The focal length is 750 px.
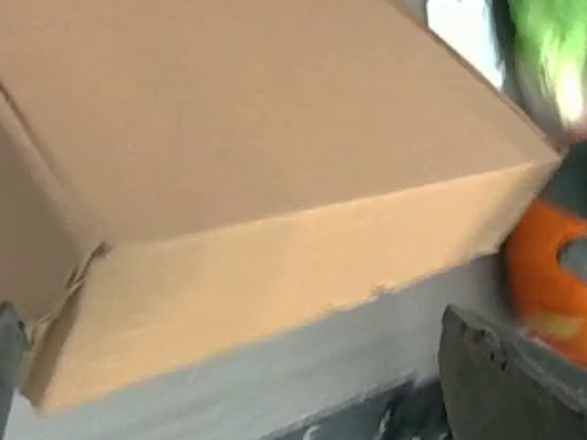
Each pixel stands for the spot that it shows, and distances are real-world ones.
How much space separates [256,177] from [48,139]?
59 millimetres

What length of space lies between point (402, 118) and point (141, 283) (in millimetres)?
143

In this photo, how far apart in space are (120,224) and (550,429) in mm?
106

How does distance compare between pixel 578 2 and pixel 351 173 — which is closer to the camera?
pixel 351 173

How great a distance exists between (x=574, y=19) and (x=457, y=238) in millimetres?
391

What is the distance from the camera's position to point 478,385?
0.125 meters

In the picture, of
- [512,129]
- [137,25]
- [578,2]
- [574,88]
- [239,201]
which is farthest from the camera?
[574,88]

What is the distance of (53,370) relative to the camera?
0.182 m

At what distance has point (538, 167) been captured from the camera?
12.91 inches

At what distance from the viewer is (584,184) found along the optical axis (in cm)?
39.5

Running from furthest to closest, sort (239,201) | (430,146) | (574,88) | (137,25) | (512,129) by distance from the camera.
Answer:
(574,88) → (512,129) → (430,146) → (137,25) → (239,201)

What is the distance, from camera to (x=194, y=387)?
16.72 inches

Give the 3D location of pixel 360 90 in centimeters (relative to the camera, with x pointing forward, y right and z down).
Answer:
(28.4, 2.5, -4.9)

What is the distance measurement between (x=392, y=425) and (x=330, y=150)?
1.271 ft

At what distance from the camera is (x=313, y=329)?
1.651 ft

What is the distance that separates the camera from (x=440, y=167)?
27.3cm

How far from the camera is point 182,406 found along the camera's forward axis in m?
0.418

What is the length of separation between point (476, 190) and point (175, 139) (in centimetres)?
13.8

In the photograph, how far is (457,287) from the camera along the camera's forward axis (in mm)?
644

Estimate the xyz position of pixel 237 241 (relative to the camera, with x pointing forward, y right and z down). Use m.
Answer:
(0.197, -0.015, 0.006)

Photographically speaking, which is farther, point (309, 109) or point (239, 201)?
point (309, 109)

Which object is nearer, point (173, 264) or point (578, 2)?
point (173, 264)

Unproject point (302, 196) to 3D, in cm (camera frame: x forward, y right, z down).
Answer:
(21.5, 0.2, -0.7)
